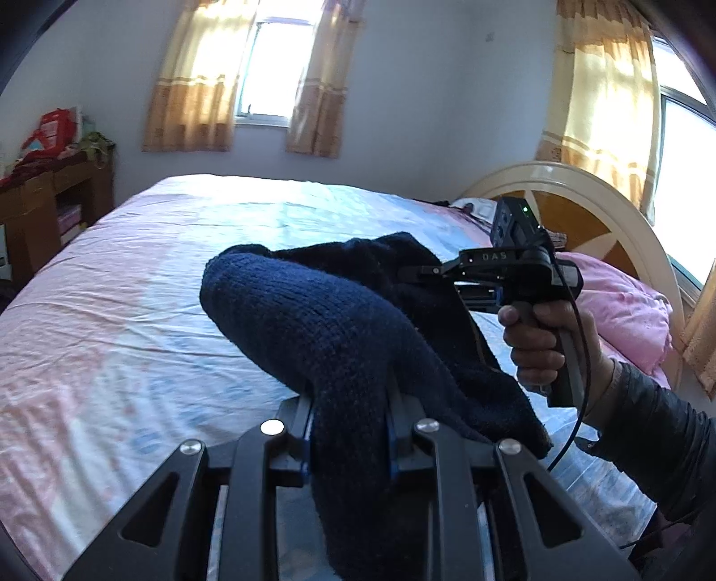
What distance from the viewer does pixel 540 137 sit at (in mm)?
1110

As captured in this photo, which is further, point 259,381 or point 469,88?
point 469,88

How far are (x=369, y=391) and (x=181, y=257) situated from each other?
50.5 cm

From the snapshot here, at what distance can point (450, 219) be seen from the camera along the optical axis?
1.190m

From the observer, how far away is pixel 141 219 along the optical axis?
563 millimetres

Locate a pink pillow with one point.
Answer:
(627, 313)

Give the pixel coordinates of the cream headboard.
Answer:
[582,210]

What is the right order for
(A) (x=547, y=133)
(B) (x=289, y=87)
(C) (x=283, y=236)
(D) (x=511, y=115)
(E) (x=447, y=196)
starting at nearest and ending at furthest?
(C) (x=283, y=236) → (A) (x=547, y=133) → (D) (x=511, y=115) → (B) (x=289, y=87) → (E) (x=447, y=196)

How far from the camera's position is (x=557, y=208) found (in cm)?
106.4

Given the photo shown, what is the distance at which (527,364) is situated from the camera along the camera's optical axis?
0.665 ft

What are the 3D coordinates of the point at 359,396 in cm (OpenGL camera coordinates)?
(0.3, -3.0, -8.6)

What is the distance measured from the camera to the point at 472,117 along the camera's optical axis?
163.9 centimetres

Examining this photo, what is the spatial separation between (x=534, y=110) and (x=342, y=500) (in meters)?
2.007

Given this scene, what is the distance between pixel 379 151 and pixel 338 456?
7.592 feet

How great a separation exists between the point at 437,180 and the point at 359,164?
0.722 m

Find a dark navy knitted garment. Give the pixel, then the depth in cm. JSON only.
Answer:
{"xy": [340, 322], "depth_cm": 10.0}

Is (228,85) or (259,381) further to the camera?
(228,85)

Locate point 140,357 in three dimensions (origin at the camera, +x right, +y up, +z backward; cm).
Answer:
(-25.2, -6.3, -25.7)

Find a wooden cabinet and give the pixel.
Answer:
(40, 210)

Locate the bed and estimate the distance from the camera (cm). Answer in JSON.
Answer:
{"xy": [134, 291], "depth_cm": 33.9}

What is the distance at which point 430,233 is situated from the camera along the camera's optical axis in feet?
2.954

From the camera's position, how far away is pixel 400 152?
201.6 centimetres
